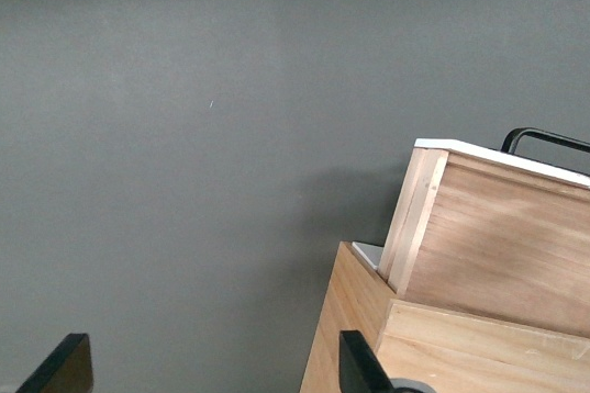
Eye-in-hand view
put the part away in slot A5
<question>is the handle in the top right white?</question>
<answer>no, it's black</answer>
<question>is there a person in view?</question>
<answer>no, nobody's in view</answer>
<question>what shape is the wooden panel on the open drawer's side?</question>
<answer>roughly rectangular</answer>
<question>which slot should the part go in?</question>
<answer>the part should go in slot A5.</answer>
<question>The box at x=329, y=354 - right of the hand or not?</question>
<answer>Yes</answer>
<question>fingertips to the box at x=329, y=354, forward component along the approach axis only in inches?</question>
<answer>14.0 inches</answer>
